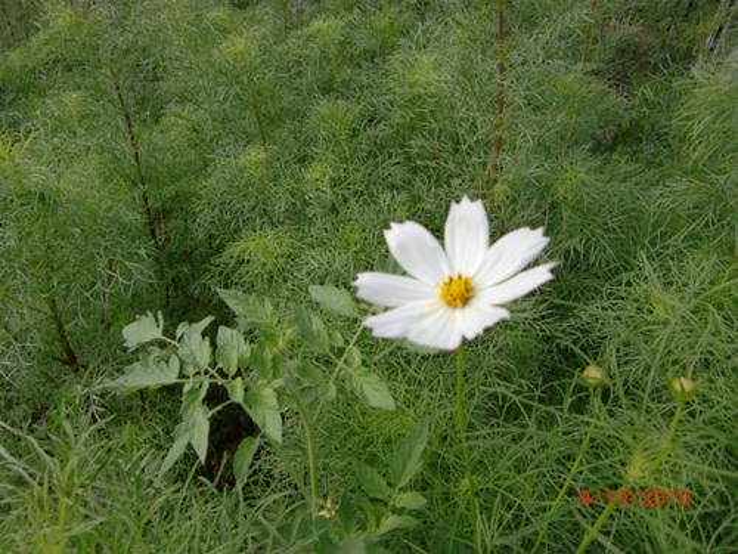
Comparing the white cosmos flower at (452, 278) and the white petal at (391, 288), the one that measures more along its longest axis is the white cosmos flower.
By my estimate, the green leaf at (148, 373) is 43 centimetres from the camera.
The distance from the camera to the white petal at (391, 288) comes out to 36 centimetres.
